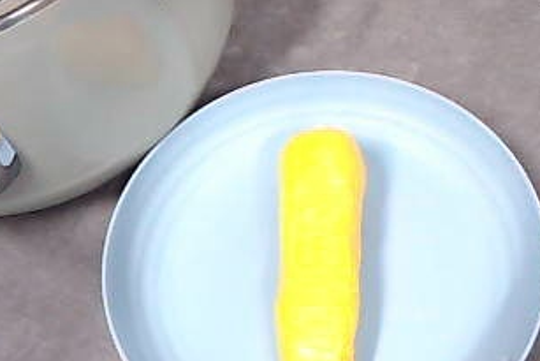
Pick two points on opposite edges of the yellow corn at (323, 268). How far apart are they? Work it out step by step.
Physical size ~ 3.4 cm
Edge pixels: (280, 267), (357, 269)
Size in pixels = sqrt((357 - 280)**2 + (269 - 267)**2) = 77 px
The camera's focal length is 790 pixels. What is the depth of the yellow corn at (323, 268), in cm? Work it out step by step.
Distance = focal length * physical size / size in pixels = 790 * 3.4 / 77 = 34.9 cm
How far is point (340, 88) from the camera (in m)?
0.404
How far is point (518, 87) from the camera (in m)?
0.408
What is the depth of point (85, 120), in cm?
35.7
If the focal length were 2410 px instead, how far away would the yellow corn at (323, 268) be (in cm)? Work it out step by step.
Distance = focal length * physical size / size in pixels = 2410 * 3.4 / 77 = 106.4 cm
